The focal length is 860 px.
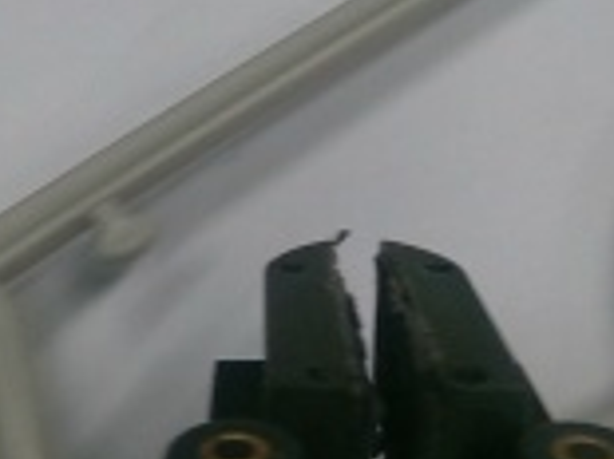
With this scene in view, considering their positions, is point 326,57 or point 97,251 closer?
point 97,251

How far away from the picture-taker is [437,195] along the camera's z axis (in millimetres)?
162

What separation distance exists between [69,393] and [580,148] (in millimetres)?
105

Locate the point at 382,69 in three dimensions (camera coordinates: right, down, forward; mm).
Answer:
(15, -33, 178)

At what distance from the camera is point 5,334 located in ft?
0.48

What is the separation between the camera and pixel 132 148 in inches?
6.59

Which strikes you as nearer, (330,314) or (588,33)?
(330,314)

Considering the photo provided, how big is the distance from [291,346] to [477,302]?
22 mm

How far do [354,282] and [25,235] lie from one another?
6.2 cm

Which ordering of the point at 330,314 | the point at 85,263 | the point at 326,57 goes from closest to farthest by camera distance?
the point at 330,314
the point at 85,263
the point at 326,57

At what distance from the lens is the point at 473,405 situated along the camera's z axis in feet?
0.25

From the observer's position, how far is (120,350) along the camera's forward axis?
14.8cm

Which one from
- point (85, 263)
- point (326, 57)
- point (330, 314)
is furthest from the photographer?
point (326, 57)

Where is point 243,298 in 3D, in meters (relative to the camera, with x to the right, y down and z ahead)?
(-0.011, 0.012, 0.152)

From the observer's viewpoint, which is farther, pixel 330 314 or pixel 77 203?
pixel 77 203

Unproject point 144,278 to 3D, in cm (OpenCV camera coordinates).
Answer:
(-2.9, 0.9, 15.5)

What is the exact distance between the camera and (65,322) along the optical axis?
0.494 ft

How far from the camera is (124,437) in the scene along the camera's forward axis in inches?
5.51

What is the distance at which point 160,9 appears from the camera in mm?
187

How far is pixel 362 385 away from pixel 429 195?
0.284 feet

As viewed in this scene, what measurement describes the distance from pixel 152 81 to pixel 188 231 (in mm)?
37

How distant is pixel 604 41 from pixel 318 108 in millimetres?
61

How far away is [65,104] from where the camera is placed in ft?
0.57
